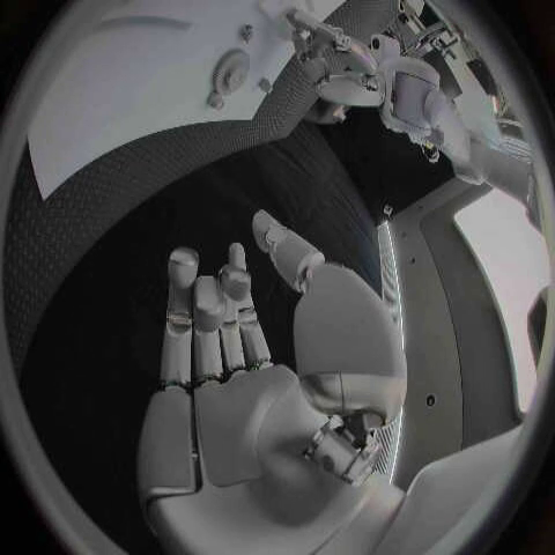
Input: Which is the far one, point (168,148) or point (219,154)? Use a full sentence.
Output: From the camera's viewpoint, the farther of point (168,148) and point (219,154) is point (219,154).
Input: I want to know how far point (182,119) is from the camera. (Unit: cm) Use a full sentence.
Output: The scene depth at point (182,119) is 15.1 cm.
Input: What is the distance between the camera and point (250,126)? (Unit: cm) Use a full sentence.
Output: Along the camera's viewing axis, point (250,126) is 33.0 cm out.
